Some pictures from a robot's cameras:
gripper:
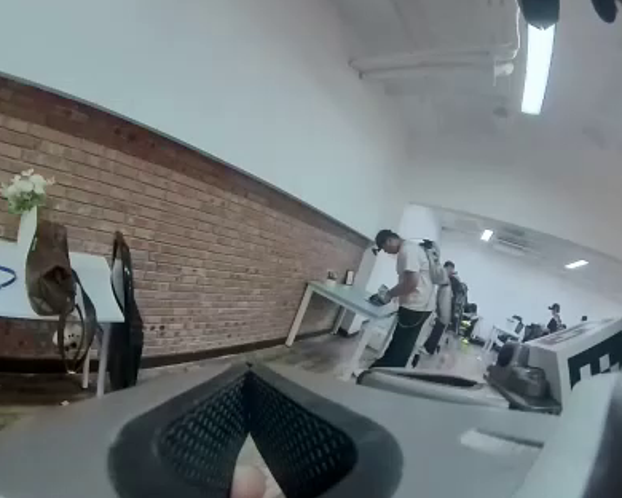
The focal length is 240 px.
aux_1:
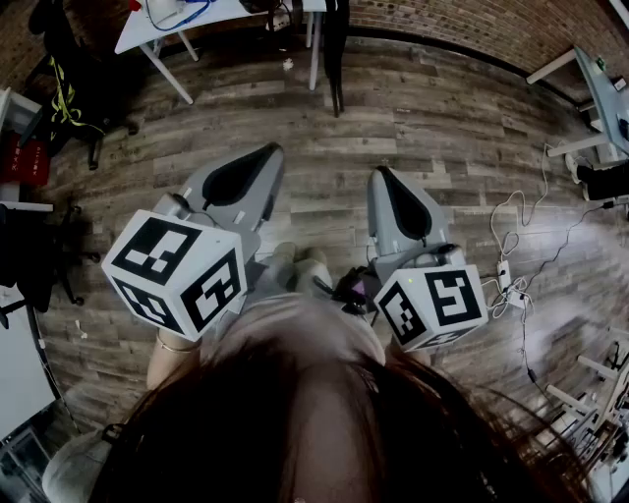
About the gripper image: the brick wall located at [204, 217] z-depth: 134 cm
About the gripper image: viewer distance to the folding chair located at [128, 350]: 59 cm
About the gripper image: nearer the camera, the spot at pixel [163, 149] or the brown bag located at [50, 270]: The brown bag located at [50, 270]
